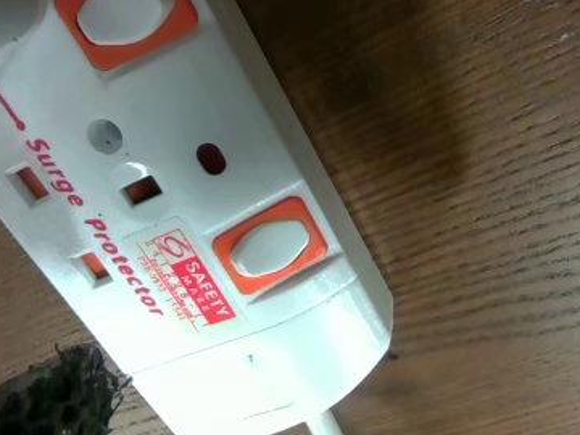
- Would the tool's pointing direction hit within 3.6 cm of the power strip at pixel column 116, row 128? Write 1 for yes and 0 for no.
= 0
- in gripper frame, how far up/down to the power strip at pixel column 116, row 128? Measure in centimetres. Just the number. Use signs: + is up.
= 3.8
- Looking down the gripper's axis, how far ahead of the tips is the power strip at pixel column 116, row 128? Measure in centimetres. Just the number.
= 2.6
